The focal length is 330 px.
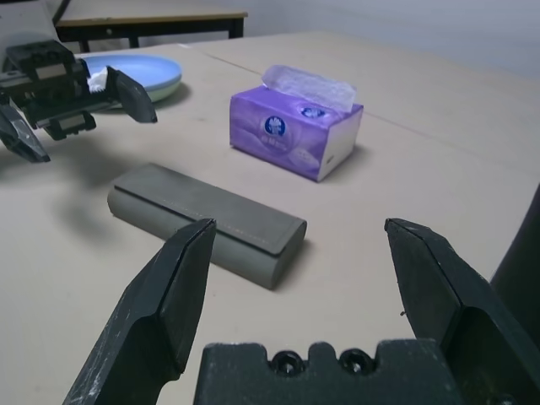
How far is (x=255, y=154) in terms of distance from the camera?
1.218 feet

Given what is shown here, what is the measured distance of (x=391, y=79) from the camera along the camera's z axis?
704 millimetres

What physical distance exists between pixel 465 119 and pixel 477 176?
0.204 m

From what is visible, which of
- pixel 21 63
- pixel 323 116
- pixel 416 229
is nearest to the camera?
pixel 416 229

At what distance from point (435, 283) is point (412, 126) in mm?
456

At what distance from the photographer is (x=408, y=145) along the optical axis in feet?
1.434

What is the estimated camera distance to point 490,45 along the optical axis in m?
0.944

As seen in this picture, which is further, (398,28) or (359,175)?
(398,28)

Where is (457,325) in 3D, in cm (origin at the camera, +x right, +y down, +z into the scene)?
(4.6, 3.0, 7.8)

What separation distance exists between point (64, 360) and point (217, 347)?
0.157 m

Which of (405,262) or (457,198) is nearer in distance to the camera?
(405,262)

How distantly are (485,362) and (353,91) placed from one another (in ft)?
0.980

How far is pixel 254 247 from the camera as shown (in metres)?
0.225

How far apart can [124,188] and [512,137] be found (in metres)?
0.531

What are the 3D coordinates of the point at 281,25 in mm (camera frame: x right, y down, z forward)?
(75, -814, 1551)

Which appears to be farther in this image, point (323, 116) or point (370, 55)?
point (370, 55)

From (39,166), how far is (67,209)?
0.280 ft

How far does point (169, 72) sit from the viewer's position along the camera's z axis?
1.822 feet

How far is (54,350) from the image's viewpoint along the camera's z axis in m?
0.178

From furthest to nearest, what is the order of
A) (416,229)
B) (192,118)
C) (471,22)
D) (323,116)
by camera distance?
(471,22) > (192,118) > (323,116) > (416,229)

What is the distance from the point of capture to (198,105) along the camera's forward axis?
0.495 meters

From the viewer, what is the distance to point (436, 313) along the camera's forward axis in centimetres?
8.6

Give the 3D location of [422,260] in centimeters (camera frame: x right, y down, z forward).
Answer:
(4.6, 1.8, 9.7)
